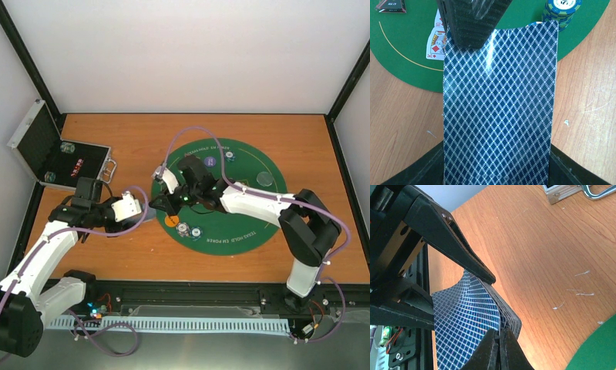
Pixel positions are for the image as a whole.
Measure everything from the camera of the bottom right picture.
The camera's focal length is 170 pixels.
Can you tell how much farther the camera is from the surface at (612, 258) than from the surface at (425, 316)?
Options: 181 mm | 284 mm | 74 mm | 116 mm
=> 74 mm
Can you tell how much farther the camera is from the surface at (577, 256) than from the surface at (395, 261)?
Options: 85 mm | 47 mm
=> 85 mm
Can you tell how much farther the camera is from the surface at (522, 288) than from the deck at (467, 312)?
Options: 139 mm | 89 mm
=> 139 mm
